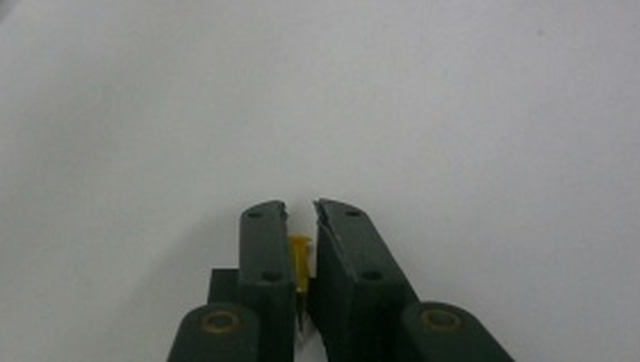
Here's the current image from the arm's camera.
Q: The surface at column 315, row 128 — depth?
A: 0.12 m.
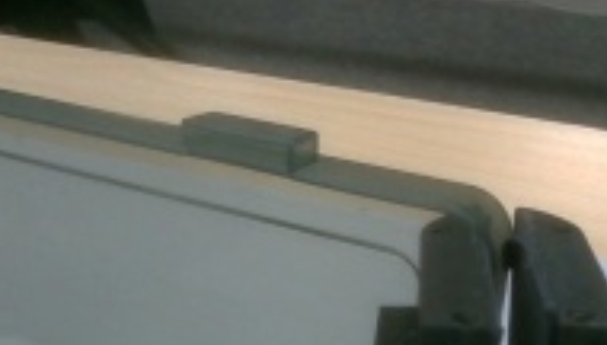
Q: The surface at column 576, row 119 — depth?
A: 1.26 m.
